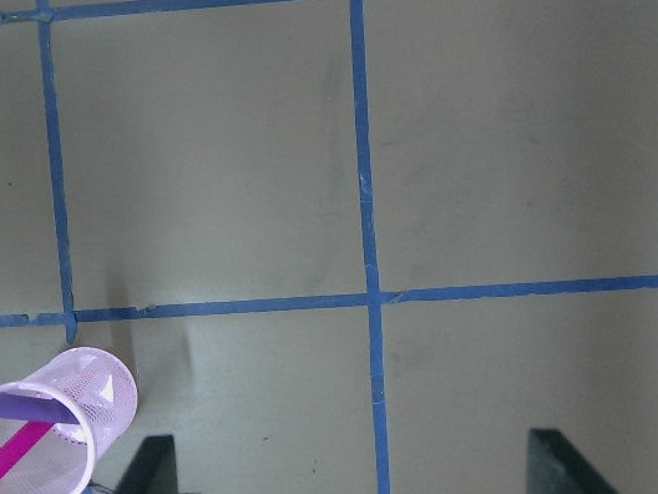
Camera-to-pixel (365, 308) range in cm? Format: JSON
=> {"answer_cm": 46.1}
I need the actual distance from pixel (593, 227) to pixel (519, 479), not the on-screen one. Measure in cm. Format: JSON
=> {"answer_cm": 21.1}
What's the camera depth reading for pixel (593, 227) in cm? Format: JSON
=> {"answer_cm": 45.3}
